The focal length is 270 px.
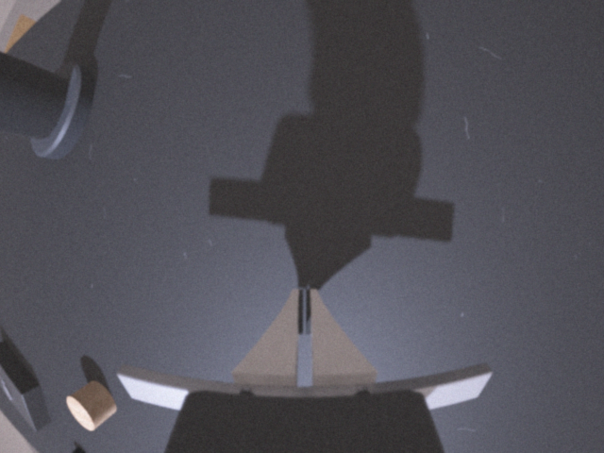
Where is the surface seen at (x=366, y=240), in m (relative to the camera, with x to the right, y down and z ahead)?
(0.034, 0.007, 0.138)

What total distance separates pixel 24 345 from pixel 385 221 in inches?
18.08

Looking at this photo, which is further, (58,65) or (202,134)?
(58,65)

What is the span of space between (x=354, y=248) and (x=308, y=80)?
0.097 metres

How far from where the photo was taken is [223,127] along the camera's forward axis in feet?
0.478

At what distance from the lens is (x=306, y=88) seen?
0.138 m

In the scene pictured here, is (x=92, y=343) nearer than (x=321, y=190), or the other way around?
(x=321, y=190)

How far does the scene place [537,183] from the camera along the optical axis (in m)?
0.122

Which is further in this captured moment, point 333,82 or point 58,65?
point 58,65

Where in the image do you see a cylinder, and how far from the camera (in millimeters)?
[92,405], 148 millimeters

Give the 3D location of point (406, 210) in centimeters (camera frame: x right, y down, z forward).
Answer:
(5.5, -0.8, 13.5)

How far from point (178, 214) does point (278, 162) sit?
68 mm

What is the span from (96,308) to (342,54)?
0.254 m

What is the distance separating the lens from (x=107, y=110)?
0.519 feet

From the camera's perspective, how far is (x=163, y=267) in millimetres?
155

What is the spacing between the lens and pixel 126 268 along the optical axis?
160 mm

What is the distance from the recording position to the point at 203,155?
148 mm

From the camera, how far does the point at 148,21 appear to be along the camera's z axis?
0.151 metres
